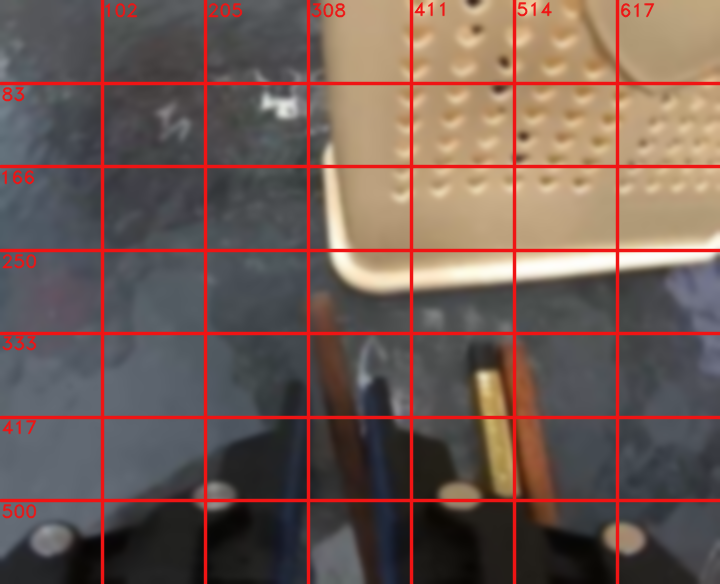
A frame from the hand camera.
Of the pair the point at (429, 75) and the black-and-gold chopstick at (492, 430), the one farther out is the black-and-gold chopstick at (492, 430).
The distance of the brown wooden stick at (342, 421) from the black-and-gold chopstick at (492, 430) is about 3.7 cm.
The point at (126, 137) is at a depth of 18.8 cm.
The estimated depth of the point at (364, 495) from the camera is 12.4 cm.
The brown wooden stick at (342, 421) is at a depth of 13.1 cm.
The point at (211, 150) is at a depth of 18.3 cm.
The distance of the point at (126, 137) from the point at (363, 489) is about 15.5 cm.
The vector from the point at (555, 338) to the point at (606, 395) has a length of 2.2 cm.
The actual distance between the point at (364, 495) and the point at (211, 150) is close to 12.9 cm.
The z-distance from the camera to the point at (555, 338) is 14.4 cm.
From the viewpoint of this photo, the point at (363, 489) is 12.5 cm away.
